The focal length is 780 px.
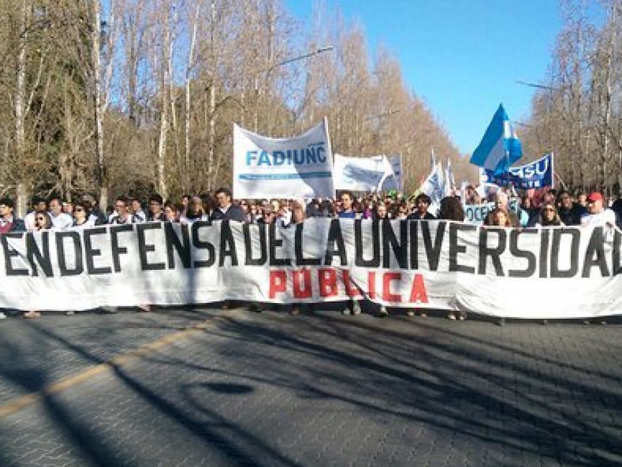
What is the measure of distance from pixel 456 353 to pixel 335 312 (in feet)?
11.1

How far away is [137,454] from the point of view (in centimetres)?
536

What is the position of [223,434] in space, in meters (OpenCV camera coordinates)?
(-0.64, 1.49, 5.79)

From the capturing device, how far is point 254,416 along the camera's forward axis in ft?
20.4

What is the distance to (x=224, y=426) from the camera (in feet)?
19.7

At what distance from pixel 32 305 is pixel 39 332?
1.84 m

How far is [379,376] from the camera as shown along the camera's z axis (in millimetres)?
7505

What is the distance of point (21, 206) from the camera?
90.7 ft

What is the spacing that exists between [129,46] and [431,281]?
1906 cm

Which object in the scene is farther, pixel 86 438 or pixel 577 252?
pixel 577 252

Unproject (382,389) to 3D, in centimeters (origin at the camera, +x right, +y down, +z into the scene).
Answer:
(65, 141, 702)

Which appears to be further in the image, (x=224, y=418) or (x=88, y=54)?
(x=88, y=54)

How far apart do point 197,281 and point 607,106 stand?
22.1 m

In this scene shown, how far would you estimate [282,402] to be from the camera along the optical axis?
21.7 ft

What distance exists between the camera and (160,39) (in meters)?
28.2

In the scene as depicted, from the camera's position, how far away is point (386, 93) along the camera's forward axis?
64682 millimetres

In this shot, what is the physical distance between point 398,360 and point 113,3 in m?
21.6

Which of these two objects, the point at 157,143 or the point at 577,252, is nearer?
the point at 577,252

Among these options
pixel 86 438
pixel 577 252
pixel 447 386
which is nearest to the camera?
pixel 86 438

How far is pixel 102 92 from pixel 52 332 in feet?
55.7

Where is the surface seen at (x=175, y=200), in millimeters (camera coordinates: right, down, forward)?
(-5481, -1337, 31571)

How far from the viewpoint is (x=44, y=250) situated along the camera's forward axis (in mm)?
12396

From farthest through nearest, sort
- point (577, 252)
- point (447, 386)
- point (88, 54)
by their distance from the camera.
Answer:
point (88, 54)
point (577, 252)
point (447, 386)
